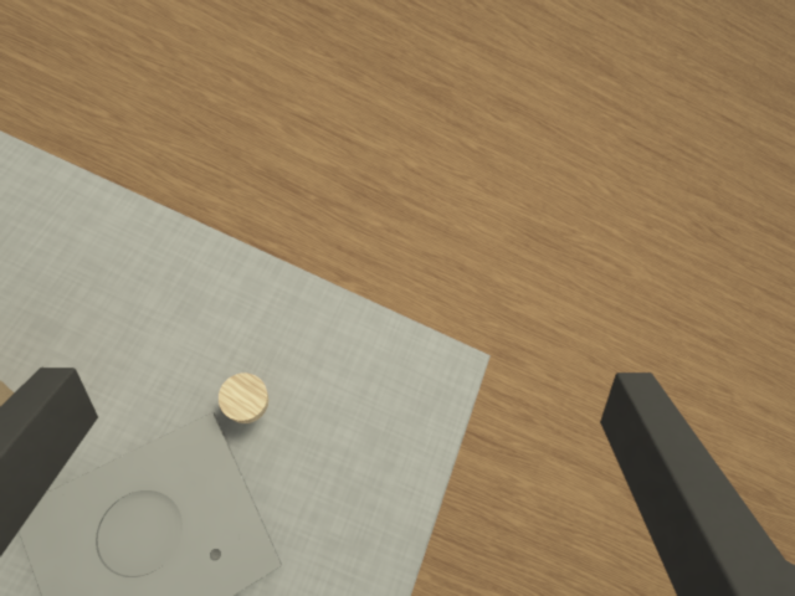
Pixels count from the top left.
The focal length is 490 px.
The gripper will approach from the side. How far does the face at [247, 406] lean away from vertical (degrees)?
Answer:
90 degrees
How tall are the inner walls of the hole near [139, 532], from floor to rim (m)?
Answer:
0.004 m
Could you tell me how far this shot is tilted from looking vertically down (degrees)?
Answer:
22 degrees
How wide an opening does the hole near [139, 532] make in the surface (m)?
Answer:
0.054 m
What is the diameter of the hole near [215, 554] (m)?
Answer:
0.008 m
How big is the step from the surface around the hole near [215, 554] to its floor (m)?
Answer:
0.007 m
